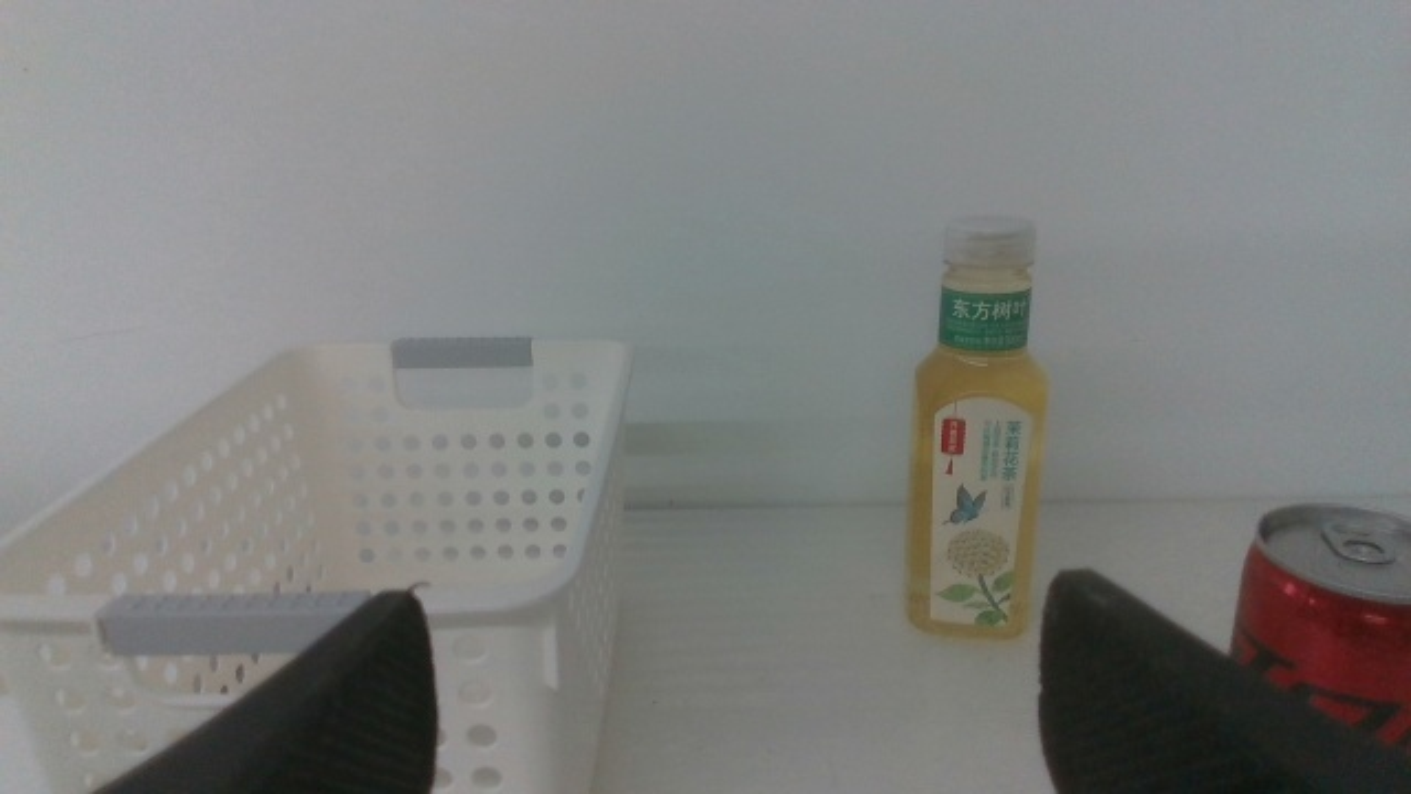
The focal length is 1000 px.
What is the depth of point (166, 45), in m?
0.555
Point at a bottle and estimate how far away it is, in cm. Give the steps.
Pixel: (982, 384)
Edge pixels: (966, 633), (991, 217)
Apparent size = sqrt((991 - 966)^2 + (633 - 217)^2) = 417 px
Real size ≈ 20.7 cm
Depth = focal length * real size / apparent size = 1000 * 20.7 / 417 = 49.6 cm
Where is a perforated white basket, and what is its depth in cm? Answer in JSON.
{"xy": [404, 464], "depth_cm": 52.8}
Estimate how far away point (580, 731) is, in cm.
35.3
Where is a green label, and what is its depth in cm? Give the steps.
Pixel: (982, 316)
Edge pixels: (940, 319), (1028, 319)
Apparent size = 1028 - 940 = 88 px
Real size ≈ 4.0 cm
Depth = focal length * real size / apparent size = 1000 * 4.0 / 88 = 45.5 cm
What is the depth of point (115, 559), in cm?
35.6
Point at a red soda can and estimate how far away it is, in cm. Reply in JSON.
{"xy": [1326, 585], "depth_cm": 27.7}
